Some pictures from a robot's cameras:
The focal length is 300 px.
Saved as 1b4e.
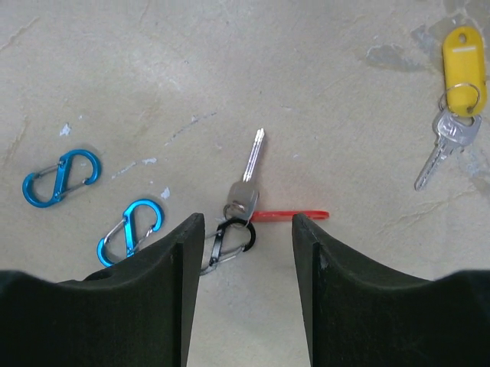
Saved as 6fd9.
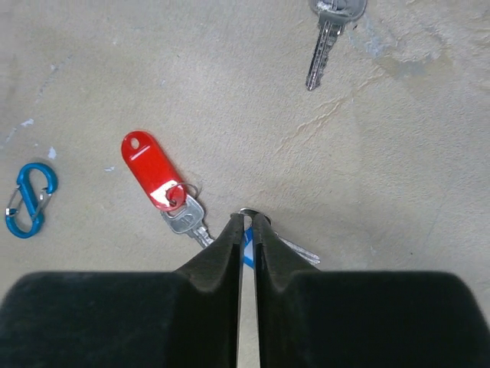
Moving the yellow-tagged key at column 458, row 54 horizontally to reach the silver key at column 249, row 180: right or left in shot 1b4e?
left

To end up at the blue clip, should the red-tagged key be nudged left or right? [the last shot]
left

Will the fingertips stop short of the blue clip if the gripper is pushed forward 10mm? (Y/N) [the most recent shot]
Y

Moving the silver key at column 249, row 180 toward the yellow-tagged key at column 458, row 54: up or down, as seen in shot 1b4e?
up

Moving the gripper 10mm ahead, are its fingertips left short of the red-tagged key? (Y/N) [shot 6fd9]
Y

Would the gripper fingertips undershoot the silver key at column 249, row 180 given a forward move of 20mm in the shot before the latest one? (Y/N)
Y

